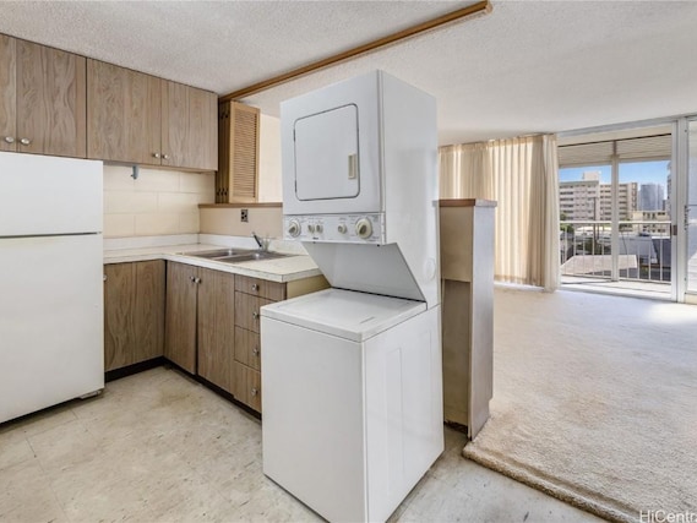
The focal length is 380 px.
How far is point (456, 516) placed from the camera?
57.4 inches

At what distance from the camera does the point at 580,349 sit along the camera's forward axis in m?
3.15

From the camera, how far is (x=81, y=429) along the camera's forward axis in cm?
205

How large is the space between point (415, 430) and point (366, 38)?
2296mm

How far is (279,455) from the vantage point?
5.20 ft

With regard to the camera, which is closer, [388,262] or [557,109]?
[388,262]

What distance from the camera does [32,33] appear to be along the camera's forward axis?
223cm

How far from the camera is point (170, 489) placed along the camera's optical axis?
5.29 ft

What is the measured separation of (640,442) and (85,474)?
2622 millimetres

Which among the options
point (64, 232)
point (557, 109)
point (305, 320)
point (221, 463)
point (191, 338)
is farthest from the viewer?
point (557, 109)

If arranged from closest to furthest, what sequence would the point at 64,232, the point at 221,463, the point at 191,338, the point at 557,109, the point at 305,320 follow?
the point at 305,320 < the point at 221,463 < the point at 64,232 < the point at 191,338 < the point at 557,109

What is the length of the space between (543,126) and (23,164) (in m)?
5.31

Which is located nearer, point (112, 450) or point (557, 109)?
point (112, 450)

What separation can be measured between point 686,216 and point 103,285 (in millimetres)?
6052

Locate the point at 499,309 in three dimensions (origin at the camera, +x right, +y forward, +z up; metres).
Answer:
(1.79, 4.48, -0.57)

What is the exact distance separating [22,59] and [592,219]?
6963mm

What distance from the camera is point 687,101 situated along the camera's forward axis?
3.88 meters

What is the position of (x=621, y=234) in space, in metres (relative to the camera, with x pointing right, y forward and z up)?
(4.16, 5.75, 0.41)

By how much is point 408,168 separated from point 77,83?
8.02 feet

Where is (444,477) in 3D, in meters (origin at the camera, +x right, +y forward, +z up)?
(0.42, 1.67, -0.95)

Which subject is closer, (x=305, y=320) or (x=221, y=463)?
(x=305, y=320)

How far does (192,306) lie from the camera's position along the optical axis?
250 cm

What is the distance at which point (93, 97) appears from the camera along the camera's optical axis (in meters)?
2.59
